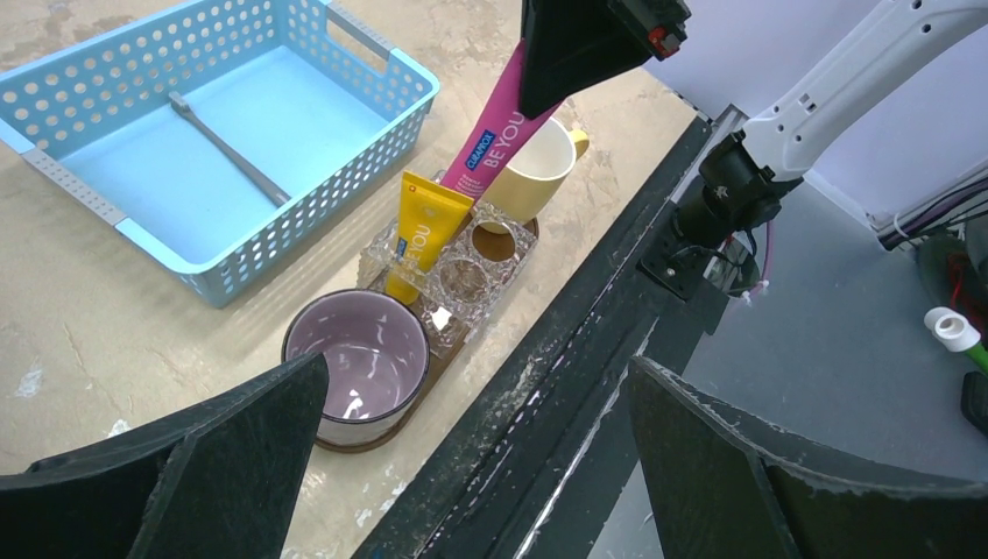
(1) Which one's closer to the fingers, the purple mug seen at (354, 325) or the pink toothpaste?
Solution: the pink toothpaste
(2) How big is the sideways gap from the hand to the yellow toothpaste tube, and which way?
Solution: left: 3.5 cm
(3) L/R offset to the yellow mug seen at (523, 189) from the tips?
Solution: right: 2.6 cm
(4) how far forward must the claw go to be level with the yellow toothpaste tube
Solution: roughly 16.9 cm
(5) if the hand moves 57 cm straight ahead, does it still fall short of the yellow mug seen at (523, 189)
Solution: no
